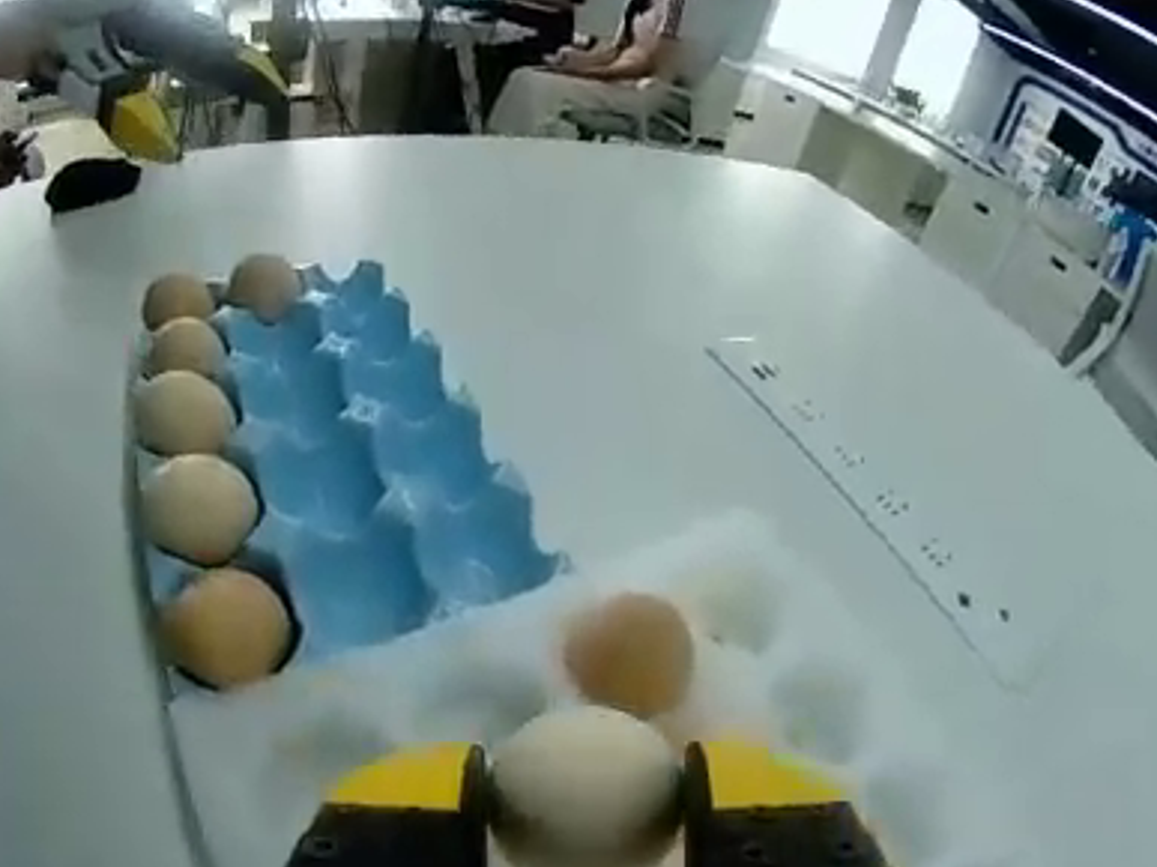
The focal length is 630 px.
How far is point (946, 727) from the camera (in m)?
0.237
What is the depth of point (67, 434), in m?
0.234
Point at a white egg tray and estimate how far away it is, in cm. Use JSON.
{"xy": [892, 701], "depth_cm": 20.6}
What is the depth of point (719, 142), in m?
3.516
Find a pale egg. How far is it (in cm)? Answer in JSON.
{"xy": [584, 790], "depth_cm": 9.4}
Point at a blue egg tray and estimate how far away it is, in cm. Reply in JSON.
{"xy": [387, 497], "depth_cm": 21.6}
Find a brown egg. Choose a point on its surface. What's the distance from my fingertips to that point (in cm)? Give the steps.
Where the fingertips would meet: pixel (638, 706), depth ≈ 12.8 cm
Brown egg: pixel (632, 650), depth ≈ 18.4 cm
Ahead = object depth - fingertip depth = 18.4 - 12.8 = 5.6 cm
Right of the fingertips ≈ 0.3 cm
Down from the fingertips ≈ 0.6 cm
Distance = sqrt(ahead^2 + right^2 + down^2) = sqrt(5.6^2 + 0.3^2 + 0.6^2) = 5.6 cm
